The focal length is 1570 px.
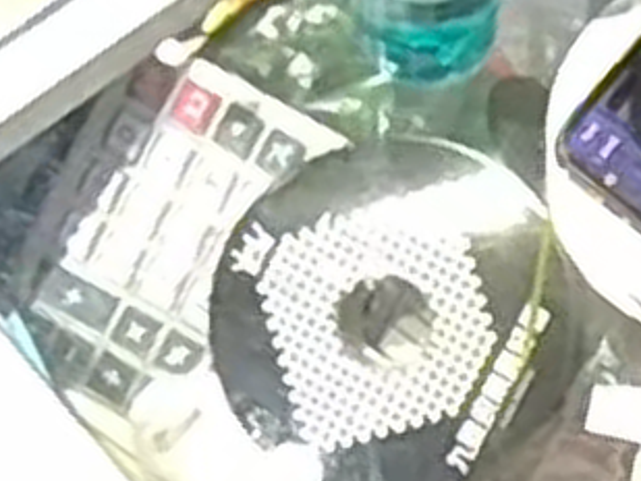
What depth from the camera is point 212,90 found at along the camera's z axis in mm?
666

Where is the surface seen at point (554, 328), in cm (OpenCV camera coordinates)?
(9.0, 3.4, 59.8)

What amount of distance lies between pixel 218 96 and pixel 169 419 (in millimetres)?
139

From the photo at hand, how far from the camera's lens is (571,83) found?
22.64 inches

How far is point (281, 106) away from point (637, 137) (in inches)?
6.97

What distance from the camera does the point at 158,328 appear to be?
680 mm

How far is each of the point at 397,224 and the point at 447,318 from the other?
4.3 centimetres

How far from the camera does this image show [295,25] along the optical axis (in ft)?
2.23

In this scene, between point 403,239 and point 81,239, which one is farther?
point 81,239

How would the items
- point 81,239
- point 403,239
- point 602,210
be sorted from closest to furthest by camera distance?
point 602,210, point 403,239, point 81,239

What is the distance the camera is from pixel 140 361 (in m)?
0.68

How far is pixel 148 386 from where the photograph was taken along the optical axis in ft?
2.23

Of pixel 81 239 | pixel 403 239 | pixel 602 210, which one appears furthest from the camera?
pixel 81 239

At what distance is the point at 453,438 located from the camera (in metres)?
0.61

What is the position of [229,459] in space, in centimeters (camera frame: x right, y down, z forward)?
(-3.9, 9.3, 66.8)

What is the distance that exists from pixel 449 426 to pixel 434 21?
156 millimetres

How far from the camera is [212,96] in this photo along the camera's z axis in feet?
2.19

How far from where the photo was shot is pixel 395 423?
61.4 centimetres

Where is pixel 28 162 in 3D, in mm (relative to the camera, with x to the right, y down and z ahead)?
(-114, -30, 624)

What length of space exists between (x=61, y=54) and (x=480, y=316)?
0.19 m

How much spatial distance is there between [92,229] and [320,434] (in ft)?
0.45

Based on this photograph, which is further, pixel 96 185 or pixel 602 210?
pixel 96 185

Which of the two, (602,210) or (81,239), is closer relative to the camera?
(602,210)
